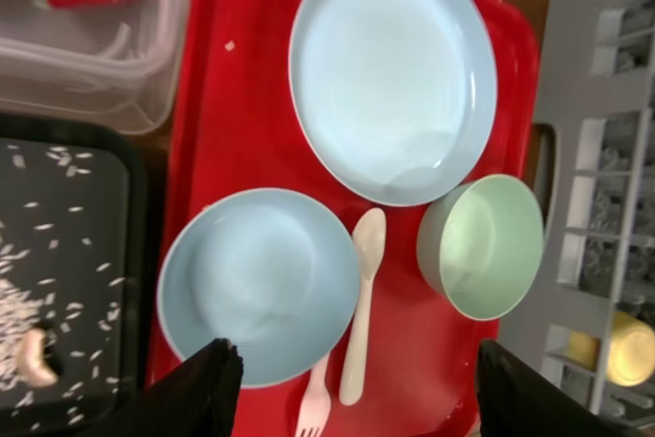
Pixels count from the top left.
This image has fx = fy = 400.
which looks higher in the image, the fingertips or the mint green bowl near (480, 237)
In the image, the mint green bowl near (480, 237) appears higher than the fingertips.
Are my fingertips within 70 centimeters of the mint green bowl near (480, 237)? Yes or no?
Yes.
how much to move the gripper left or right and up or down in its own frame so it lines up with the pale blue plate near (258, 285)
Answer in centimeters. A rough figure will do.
The alignment correction needed for the pale blue plate near (258, 285) in the gripper's own frame is 7 centimeters left and 9 centimeters down.
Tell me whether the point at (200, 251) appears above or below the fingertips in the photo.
In the photo, the point at (200, 251) is above the fingertips.
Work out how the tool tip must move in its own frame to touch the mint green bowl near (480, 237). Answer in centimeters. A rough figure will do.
Move the gripper 12 centimeters right, 11 centimeters down and 25 centimeters forward.
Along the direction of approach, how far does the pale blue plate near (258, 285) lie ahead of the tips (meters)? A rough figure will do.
0.16 meters ahead.
